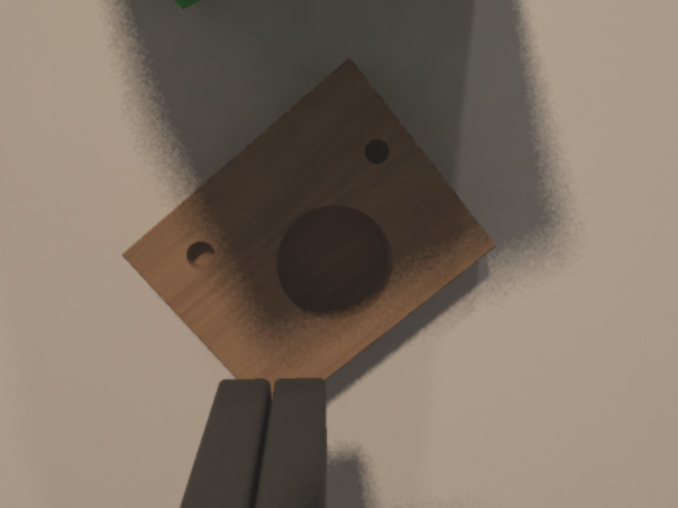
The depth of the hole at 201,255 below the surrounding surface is 0.4 centimetres.
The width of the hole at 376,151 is 0.5 centimetres.
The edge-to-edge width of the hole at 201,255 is 0.7 centimetres.
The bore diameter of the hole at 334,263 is 2.7 centimetres.
